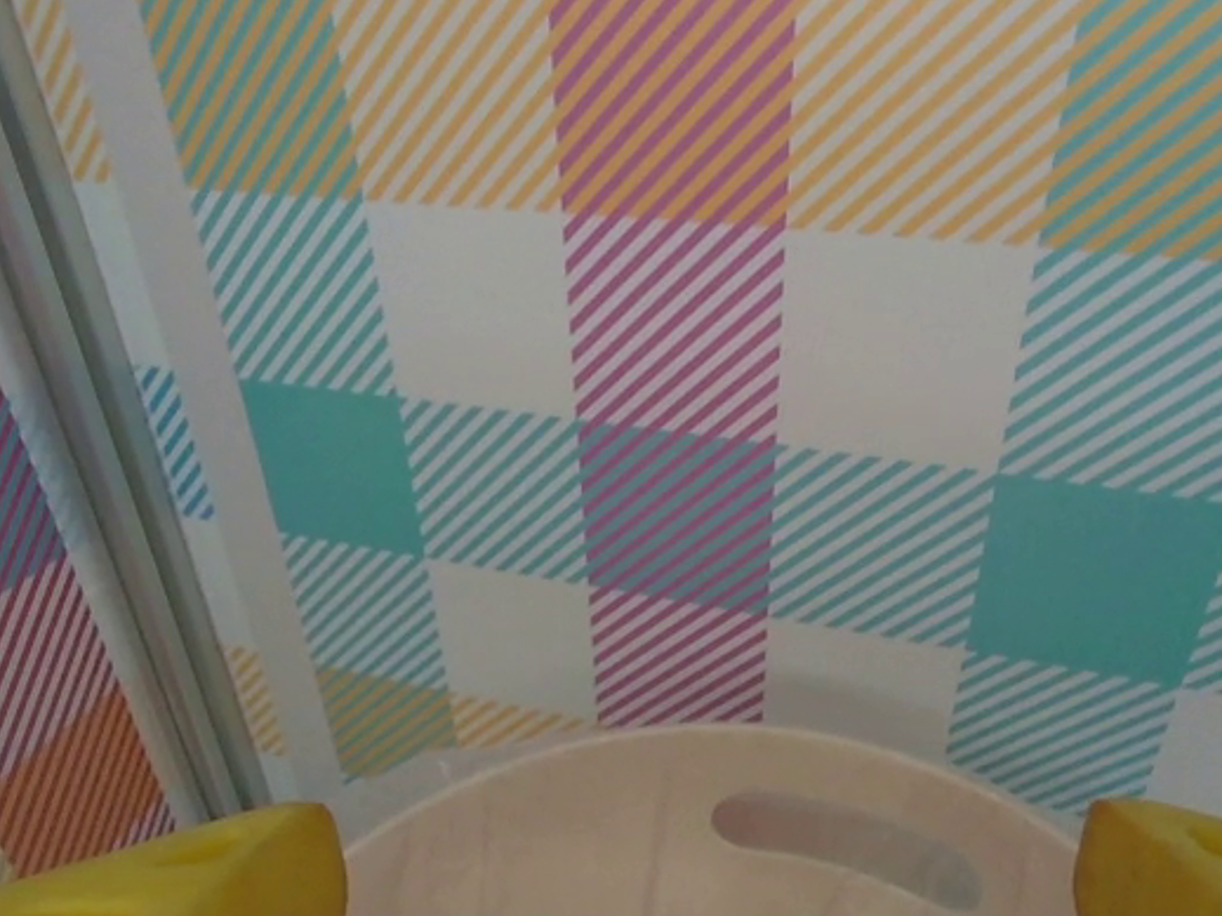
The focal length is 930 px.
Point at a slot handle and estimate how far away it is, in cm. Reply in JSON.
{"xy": [846, 846], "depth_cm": 30.7}
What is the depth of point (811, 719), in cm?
44.4
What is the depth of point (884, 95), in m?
0.305
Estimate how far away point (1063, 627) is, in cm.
38.2
